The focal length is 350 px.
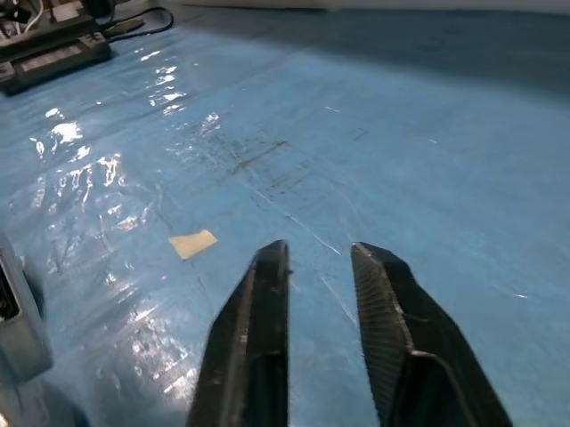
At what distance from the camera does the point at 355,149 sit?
273 mm

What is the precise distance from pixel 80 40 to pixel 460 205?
768 millimetres

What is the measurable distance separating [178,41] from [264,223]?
53.2cm

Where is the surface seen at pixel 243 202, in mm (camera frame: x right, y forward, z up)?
(-25, 251, 9)

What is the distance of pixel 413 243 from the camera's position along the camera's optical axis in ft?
0.644

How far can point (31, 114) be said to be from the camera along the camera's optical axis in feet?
1.580

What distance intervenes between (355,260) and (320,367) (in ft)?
0.247

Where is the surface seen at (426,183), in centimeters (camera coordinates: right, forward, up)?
(9.7, 23.0, 2.1)

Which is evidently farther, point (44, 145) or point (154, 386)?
point (44, 145)

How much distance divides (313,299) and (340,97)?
228 millimetres

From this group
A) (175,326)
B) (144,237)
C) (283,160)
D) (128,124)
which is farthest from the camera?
(128,124)

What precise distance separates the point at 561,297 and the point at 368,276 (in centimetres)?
12.9

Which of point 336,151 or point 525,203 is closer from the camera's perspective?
point 525,203

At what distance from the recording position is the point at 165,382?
16.2 cm

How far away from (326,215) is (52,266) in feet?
0.609

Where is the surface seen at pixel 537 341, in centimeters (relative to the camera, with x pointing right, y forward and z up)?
(10.7, 14.4, -5.2)

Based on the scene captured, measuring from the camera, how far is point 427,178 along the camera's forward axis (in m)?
0.234

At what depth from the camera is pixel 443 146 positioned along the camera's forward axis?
10.07 inches

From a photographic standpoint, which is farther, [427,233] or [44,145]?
[44,145]

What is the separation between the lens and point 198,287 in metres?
0.199

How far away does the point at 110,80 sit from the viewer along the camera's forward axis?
52.4cm

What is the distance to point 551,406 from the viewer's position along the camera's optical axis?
0.126 meters

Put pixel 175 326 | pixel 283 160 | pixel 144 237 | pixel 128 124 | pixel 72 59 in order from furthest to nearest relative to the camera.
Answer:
pixel 72 59 → pixel 128 124 → pixel 283 160 → pixel 144 237 → pixel 175 326
